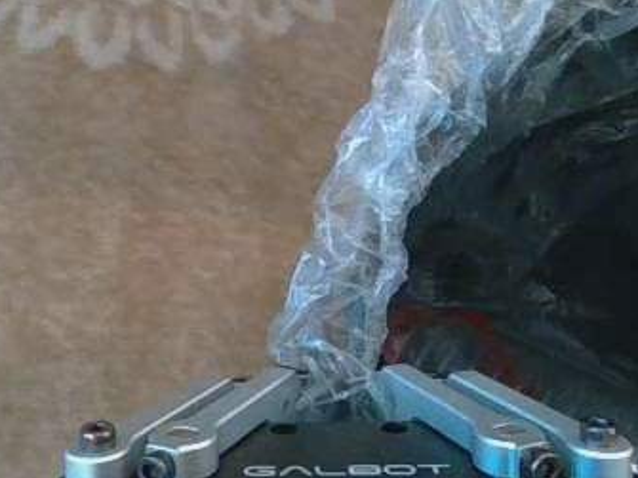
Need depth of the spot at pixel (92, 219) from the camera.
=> 47.9 centimetres
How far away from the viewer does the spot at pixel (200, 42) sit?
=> 55.2 centimetres
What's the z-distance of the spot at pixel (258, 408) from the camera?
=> 16.7 centimetres
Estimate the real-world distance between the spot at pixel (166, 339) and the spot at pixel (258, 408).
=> 30.7 centimetres
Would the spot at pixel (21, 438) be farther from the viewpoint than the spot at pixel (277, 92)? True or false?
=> False
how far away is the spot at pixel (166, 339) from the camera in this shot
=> 46.3 centimetres
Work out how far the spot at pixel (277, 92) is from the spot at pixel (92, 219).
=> 16.8 centimetres
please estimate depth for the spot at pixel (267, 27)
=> 57.2 centimetres
